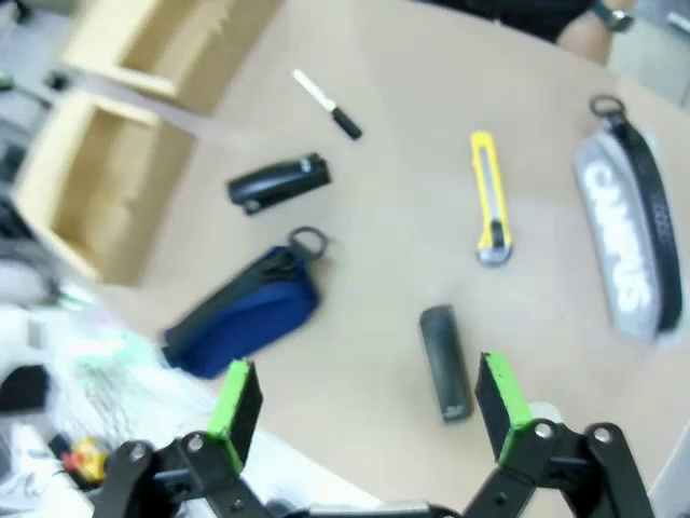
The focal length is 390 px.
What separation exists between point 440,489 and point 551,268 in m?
0.27

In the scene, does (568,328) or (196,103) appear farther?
(196,103)

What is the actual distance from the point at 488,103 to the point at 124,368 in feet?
2.71

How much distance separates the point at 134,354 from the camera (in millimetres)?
724

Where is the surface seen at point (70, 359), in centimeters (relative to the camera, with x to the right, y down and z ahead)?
(-57.3, 19.4, 66.3)

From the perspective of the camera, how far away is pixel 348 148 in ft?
1.51

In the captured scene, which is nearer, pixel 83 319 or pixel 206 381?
pixel 206 381

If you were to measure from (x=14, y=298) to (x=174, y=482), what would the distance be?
8.529 ft

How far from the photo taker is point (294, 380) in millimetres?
454

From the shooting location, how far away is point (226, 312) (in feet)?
1.30

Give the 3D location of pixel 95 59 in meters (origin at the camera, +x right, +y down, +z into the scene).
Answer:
(-0.439, -0.363, 0.523)

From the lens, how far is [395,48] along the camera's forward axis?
0.46m

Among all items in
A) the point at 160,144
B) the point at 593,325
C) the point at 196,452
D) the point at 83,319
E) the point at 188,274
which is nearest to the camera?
the point at 196,452

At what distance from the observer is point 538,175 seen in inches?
15.31

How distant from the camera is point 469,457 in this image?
1.247 feet

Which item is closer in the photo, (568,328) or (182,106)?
(568,328)

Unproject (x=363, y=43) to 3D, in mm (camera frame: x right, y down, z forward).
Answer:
(25, -301, 472)

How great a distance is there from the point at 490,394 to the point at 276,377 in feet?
1.24

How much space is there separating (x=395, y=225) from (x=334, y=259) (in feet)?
0.26

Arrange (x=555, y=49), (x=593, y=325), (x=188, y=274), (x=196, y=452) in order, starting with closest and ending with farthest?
(x=196, y=452) → (x=593, y=325) → (x=555, y=49) → (x=188, y=274)

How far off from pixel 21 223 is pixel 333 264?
2.50 metres

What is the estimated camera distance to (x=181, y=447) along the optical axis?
92mm

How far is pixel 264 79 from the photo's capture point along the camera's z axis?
514mm
